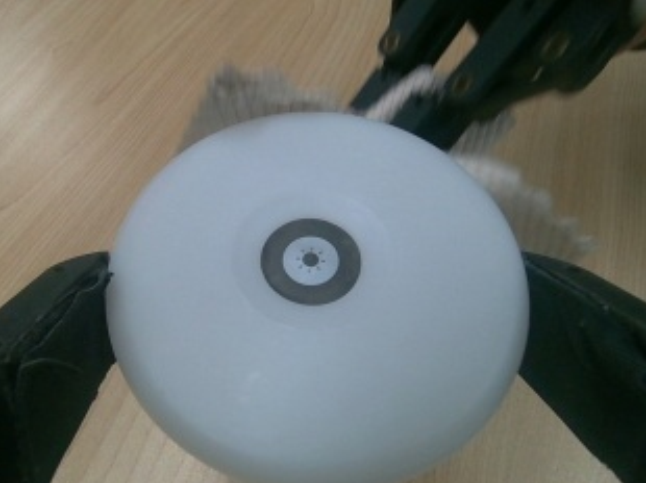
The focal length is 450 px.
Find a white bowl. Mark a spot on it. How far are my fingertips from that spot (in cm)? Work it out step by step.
Where the fingertips would meet: at (297, 277), depth ≈ 11.4 cm
White bowl: at (317, 300), depth ≈ 7.4 cm
Forward = object depth − fingertip depth = 7.4 − 11.4 = -4.0 cm
Right of the fingertips ≈ 0.0 cm
Down from the fingertips ≈ 0.1 cm
Distance = √(forward² + right² + down²) = √((-4.0)² + 0.0² + 0.1²) = 4.0 cm
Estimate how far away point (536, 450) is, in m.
0.176
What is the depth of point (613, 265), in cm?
21.3
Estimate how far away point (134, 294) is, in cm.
8.0
